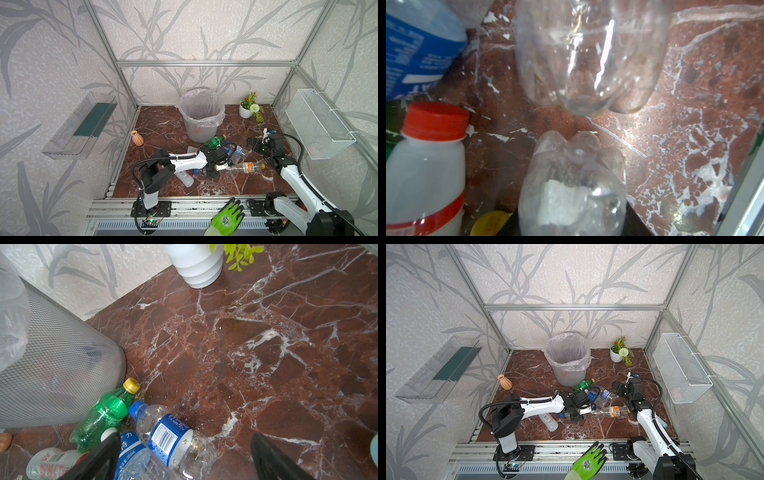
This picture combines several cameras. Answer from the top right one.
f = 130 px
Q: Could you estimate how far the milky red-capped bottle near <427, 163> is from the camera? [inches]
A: 3.3 inches.
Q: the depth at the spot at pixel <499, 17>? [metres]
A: 0.093 metres.
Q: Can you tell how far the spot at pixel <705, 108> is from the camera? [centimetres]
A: 9.7 centimetres.
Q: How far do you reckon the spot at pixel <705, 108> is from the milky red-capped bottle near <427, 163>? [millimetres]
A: 192 millimetres.
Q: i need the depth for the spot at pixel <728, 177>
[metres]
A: 0.106 metres.
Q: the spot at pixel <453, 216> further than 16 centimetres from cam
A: No.
